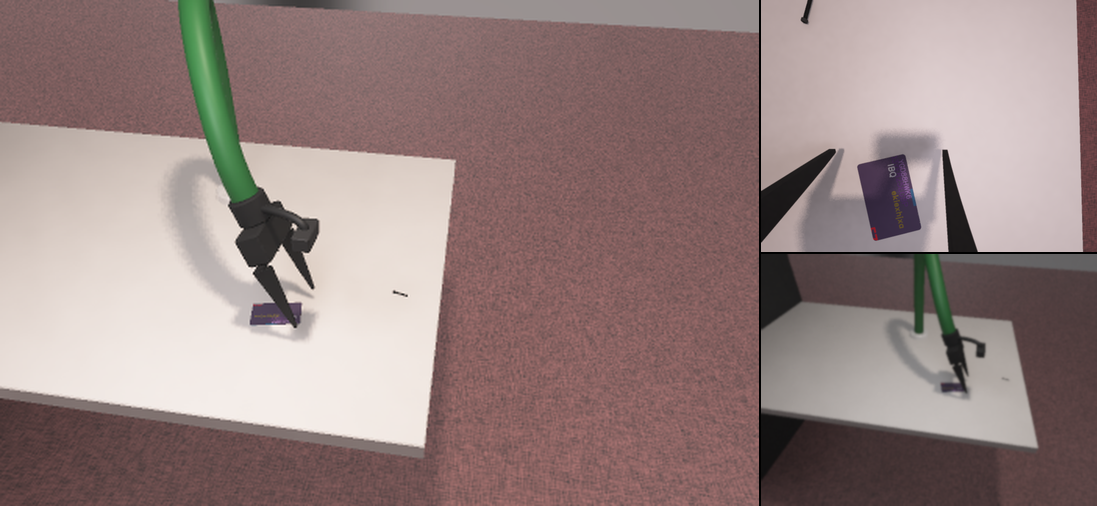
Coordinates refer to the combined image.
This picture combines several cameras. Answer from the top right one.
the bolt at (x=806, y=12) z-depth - 180 mm
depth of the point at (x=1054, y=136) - 194 mm
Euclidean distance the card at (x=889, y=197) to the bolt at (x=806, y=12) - 219 mm
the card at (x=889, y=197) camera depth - 185 mm
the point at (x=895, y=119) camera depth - 187 mm
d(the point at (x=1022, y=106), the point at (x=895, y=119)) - 147 mm
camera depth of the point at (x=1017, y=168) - 192 mm
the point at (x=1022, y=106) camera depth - 193 mm
